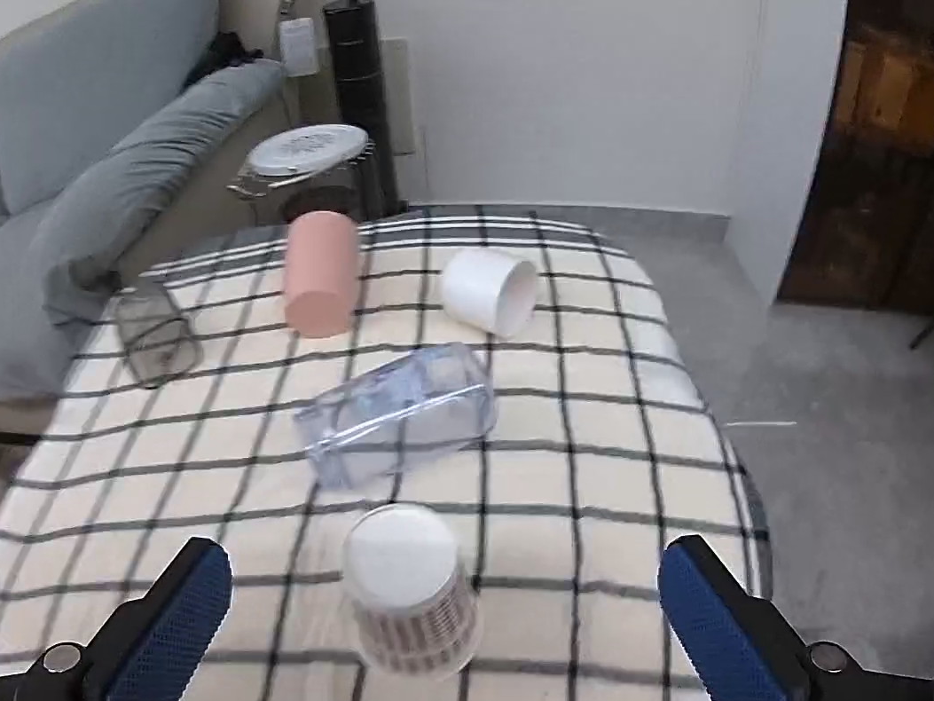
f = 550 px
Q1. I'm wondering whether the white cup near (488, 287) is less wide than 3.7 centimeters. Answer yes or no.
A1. no

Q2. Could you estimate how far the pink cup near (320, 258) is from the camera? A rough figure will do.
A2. 47 centimeters

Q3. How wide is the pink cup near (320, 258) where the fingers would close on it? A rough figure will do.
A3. 7 centimeters

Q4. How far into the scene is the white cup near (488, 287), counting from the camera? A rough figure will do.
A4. 43 centimeters

